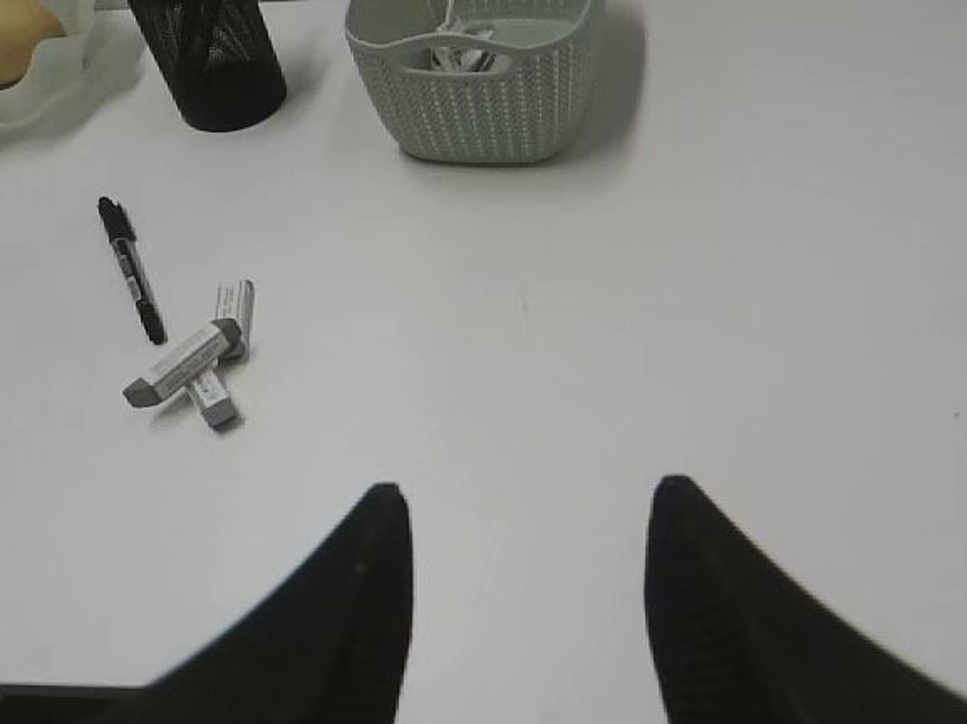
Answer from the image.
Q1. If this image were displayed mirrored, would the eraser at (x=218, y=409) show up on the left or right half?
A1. right

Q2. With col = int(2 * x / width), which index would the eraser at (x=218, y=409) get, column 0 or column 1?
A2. column 0

